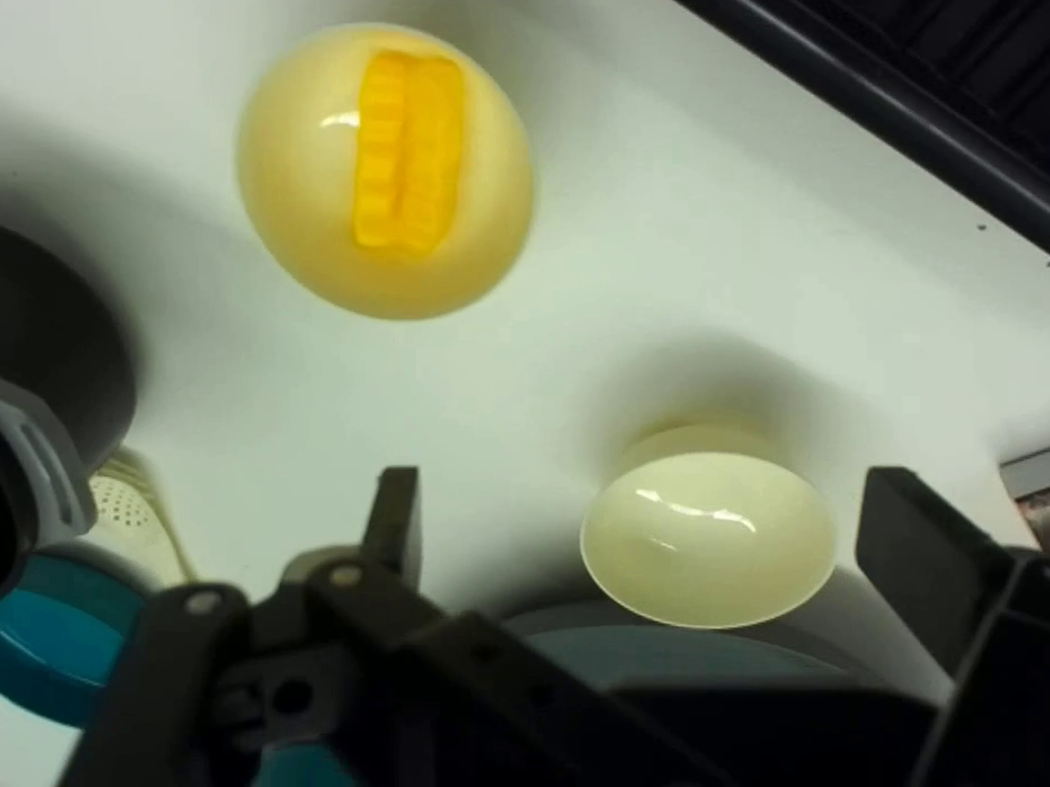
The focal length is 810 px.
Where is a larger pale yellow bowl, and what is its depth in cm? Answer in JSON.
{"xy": [286, 199], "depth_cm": 23.5}
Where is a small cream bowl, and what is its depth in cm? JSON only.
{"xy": [710, 536], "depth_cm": 30.2}
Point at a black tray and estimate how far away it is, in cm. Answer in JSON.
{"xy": [965, 133], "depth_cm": 19.0}
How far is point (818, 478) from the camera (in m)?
0.295
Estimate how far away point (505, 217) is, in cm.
22.5
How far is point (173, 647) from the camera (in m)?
0.099
